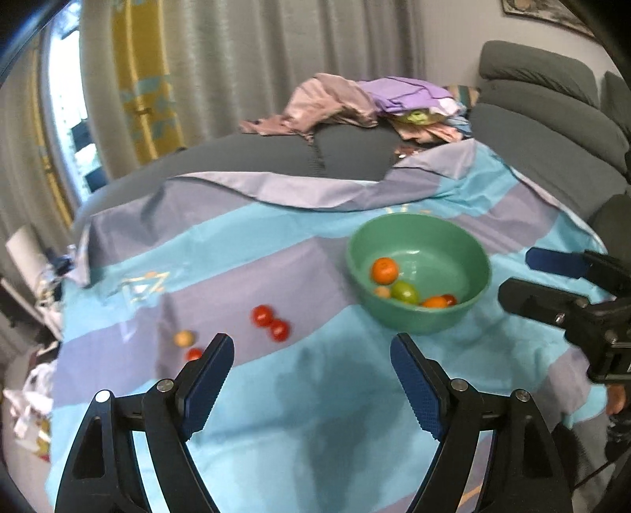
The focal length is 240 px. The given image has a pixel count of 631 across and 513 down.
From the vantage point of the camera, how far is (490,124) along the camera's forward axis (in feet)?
1.814

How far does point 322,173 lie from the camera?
63.1 centimetres

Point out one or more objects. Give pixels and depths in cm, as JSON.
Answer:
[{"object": "green bowl", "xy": [469, 246], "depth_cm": 31.5}, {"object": "cloth", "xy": [315, 415], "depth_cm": 21.2}, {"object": "tan fruit", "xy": [183, 339], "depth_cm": 30.4}, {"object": "grey sofa", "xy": [276, 161], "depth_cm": 57.0}]

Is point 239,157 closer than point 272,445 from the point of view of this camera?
No

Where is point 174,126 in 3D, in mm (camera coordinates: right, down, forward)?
(-581, -598, 752)

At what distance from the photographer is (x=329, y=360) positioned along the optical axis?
276mm

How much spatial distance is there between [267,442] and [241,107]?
3.581 feet

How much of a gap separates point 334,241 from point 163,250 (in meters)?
0.415

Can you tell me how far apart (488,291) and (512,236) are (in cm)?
25.0

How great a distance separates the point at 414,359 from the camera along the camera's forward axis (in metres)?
0.088

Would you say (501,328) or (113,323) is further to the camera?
(113,323)

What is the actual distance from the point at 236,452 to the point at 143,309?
0.299 meters

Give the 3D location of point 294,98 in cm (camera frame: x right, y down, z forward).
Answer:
(-5.7, -48.5, 56.0)

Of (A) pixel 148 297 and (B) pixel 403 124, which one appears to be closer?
(A) pixel 148 297

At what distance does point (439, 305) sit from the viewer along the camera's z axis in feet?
0.893

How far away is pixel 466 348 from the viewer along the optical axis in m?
0.254

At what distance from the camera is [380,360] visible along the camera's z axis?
245 mm

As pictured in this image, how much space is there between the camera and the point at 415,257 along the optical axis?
1.270 ft
